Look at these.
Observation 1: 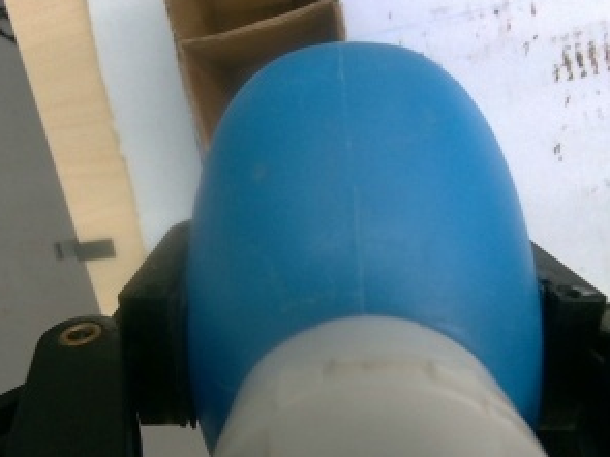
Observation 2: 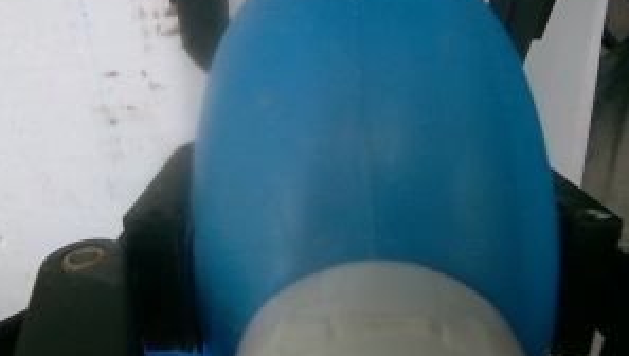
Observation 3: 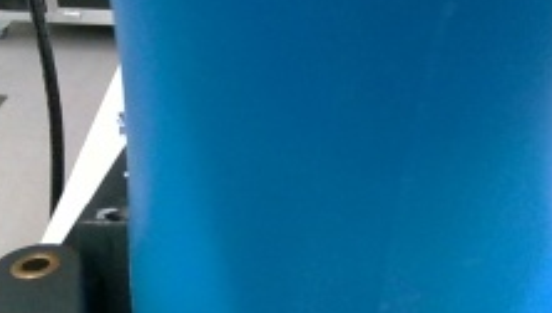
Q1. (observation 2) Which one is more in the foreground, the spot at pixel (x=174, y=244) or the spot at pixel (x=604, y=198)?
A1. the spot at pixel (x=174, y=244)

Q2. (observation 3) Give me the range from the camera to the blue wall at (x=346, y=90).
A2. 5cm

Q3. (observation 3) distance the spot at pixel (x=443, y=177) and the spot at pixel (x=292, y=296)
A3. 2cm

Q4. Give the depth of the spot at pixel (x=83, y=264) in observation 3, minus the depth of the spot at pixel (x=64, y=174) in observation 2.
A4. -24cm

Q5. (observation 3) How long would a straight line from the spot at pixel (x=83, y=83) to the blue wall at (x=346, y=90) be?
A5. 178cm

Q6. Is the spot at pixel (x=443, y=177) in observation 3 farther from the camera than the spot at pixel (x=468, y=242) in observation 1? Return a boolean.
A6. false

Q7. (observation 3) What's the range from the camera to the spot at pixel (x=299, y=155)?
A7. 5cm

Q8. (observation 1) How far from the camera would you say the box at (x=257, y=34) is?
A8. 27cm

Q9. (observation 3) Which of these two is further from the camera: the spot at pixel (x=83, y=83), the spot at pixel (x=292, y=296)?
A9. the spot at pixel (x=83, y=83)

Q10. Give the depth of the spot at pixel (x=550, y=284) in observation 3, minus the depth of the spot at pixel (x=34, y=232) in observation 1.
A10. -105cm

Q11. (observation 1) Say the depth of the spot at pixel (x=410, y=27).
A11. 41cm

